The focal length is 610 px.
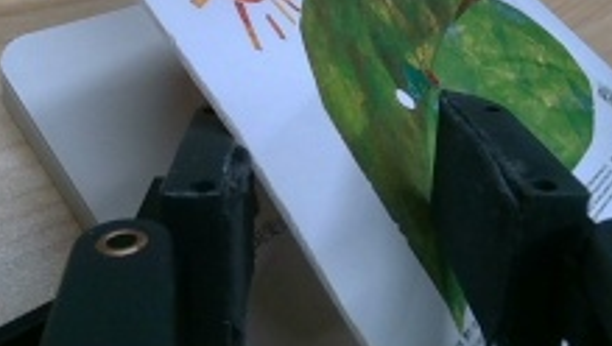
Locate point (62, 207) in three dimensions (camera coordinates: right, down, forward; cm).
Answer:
(-5.2, 0.7, 13.0)

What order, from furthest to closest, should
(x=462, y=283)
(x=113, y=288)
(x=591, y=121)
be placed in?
1. (x=591, y=121)
2. (x=462, y=283)
3. (x=113, y=288)

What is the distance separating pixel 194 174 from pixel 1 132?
7.8cm

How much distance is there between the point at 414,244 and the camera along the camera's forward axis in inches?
3.81

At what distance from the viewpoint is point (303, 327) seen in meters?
0.113

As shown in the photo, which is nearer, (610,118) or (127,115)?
(127,115)

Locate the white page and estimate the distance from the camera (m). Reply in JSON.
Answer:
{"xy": [90, 90], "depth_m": 0.139}

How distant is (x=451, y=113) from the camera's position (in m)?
0.095

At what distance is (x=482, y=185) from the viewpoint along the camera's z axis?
8.3cm

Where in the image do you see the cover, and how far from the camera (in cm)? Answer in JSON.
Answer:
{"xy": [392, 37], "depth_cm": 14.6}

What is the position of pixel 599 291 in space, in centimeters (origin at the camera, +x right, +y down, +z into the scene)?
(3.2, 1.3, 6.8)

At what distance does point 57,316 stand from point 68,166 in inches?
3.03

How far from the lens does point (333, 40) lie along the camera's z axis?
0.405 feet

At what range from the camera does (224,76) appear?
0.297 feet

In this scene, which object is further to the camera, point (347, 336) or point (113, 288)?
point (347, 336)

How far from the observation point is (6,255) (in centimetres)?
12.0

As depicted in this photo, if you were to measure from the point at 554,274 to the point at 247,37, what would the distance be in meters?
0.058

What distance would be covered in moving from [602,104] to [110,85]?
145mm

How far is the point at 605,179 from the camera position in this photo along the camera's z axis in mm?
165
